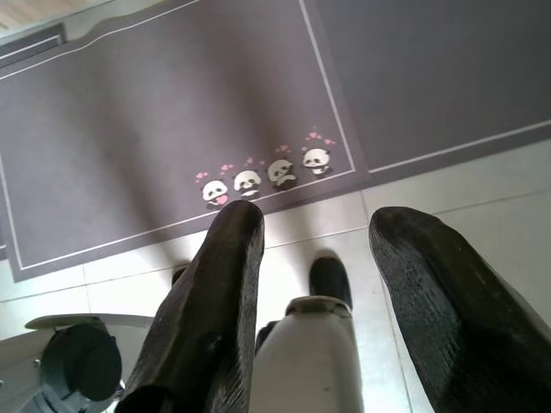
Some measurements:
The estimated depth of the surface at (393,347) from the camera is 0.61 meters.
Of the surface at (206,154) and the surface at (38,336), the lower depth value goes to the surface at (38,336).
The distance from the camera to the surface at (68,24) is 0.74 meters.
The z-distance from the camera to the surface at (217,273) is 0.06 meters.
